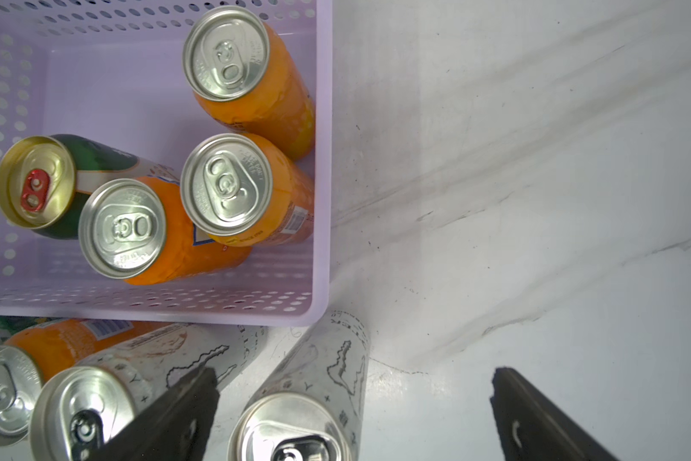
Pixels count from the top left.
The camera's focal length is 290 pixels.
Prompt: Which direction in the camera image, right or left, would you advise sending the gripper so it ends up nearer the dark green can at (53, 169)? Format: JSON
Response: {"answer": "left"}

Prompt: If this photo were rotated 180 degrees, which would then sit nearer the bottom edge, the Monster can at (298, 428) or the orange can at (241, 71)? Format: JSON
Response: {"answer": "the orange can"}

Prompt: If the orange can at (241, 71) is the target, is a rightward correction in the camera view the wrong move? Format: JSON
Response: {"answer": "yes"}

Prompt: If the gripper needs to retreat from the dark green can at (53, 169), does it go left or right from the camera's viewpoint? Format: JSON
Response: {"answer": "right"}

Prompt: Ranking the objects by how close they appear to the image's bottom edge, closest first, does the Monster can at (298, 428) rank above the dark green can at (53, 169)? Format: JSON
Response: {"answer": "yes"}

